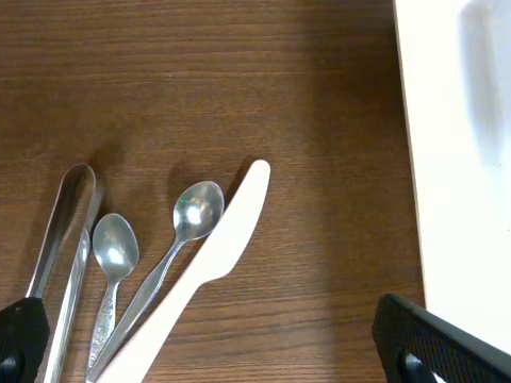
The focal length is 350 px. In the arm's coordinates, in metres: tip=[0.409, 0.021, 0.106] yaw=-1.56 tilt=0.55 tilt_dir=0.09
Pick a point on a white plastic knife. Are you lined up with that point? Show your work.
White plastic knife: pixel (215, 260)
Going straight down, the gripper lands at: (219, 266)
Gap right in the picture ≈ -0.002 m
Gap up in the picture ≈ 0.004 m
Picture right, in the arm's axes = (cos(yaw), sin(yaw)) = (cos(-1.56), sin(-1.56)) = (0.011, -1.000)
Picture up, in the arm's axes = (-sin(yaw), cos(yaw)) = (1.000, 0.011)
Move = gap right × picture right + gap up × picture up = -0.002 × (0.011, -1.000) + 0.004 × (1.000, 0.011) = (0.004, 0.002) m
Target = tip + move = (0.409, 0.021) + (0.004, 0.002) = (0.413, 0.023) m
Distance to move = √(0.004² + 0.002²) = 0.004 m
Lined up (within 0.02 m)? 0.004 < 0.02, so yes
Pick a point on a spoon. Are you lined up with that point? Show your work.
Spoon: pixel (113, 240)
Going straight down, the gripper lands at: (219, 266)
Gap right in the picture ≈ -0.059 m
Gap up in the picture ≈ 0.016 m
Picture right, in the arm's axes = (cos(yaw), sin(yaw)) = (cos(-1.56), sin(-1.56)) = (0.011, -1.000)
Picture up, in the arm's axes = (-sin(yaw), cos(yaw)) = (1.000, 0.011)
Move = gap right × picture right + gap up × picture up = -0.059 × (0.011, -1.000) + 0.016 × (1.000, 0.011) = (0.015, 0.059) m
Target = tip + move = (0.409, 0.021) + (0.015, 0.059) = (0.424, 0.080) m
Distance to move = √(0.015² + 0.059²) = 0.061 m
Lined up (within 0.02 m)? 0.061 ≥ 0.02, so no
